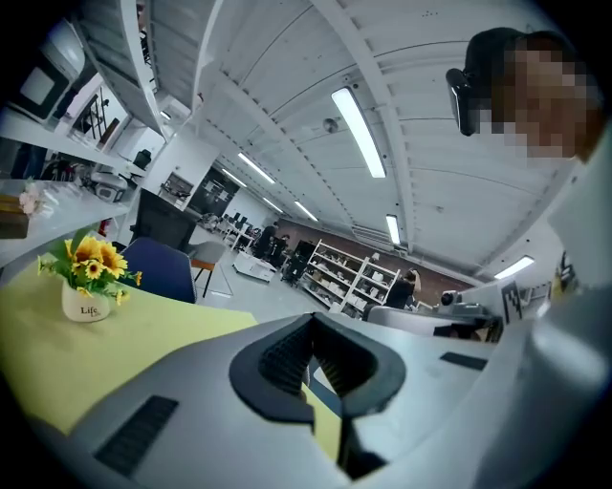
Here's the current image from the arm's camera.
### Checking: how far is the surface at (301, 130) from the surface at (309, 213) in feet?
9.9 ft

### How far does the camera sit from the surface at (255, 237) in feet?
15.5 ft

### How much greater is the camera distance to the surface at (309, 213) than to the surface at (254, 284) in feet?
6.0 ft

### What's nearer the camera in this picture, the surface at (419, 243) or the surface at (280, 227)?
The surface at (419, 243)

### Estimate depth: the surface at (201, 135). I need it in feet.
10.5 ft

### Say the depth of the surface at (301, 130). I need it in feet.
7.1 ft

